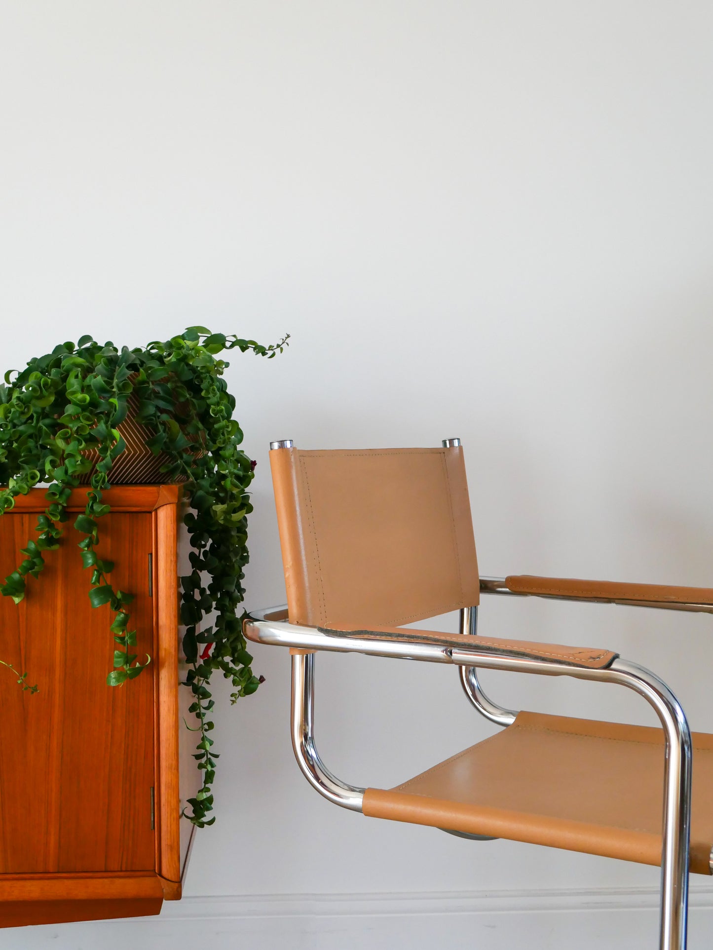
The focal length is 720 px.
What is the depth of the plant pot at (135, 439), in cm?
112.0
